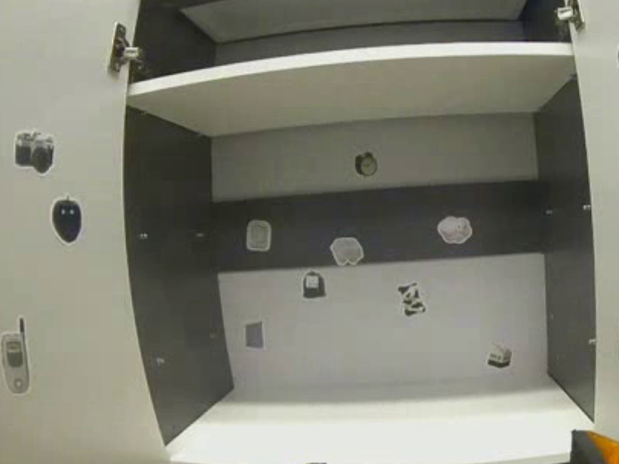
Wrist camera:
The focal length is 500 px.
From where the picture was taken, the cabinet at 370,88 is about 31.8 cm away.
Relative to the camera, the spot at pixel 210,34 sits at a depth of 42.6 cm.
The spot at pixel 201,290 sits 42.4 cm from the camera.
